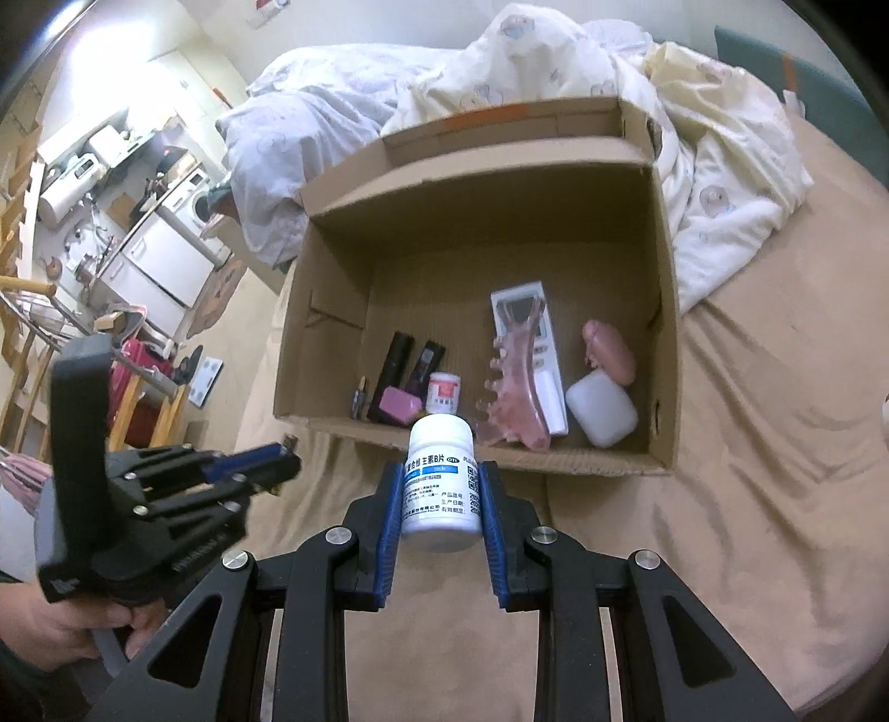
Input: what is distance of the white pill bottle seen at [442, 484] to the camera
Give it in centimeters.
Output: Its depth is about 10.5 centimetres.
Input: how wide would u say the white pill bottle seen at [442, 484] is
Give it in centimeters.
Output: 2.5 centimetres or so.
